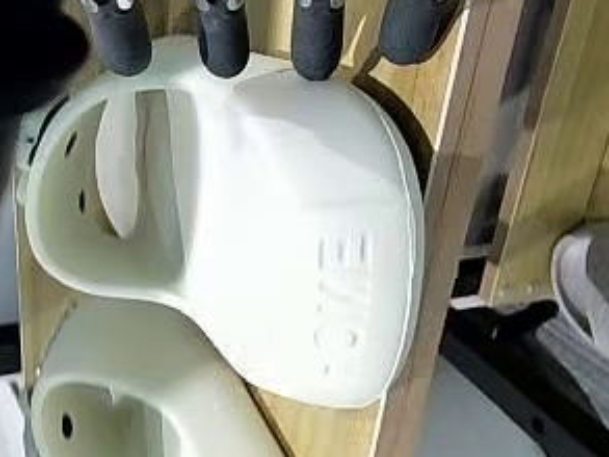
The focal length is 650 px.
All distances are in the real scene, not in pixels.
line length the spot at column 595, row 192 to the spot at column 560, row 106: 9 centimeters
range to the spot at column 597, row 221: 56 centimeters
point-to-point distance the spot at column 597, row 221–the spot at column 499, row 269: 9 centimeters
distant one of the spot at column 499, row 269, the spot at column 90, row 77: The spot at column 499, row 269
distance the spot at column 576, row 146 to the spot at column 358, row 250: 43 centimeters
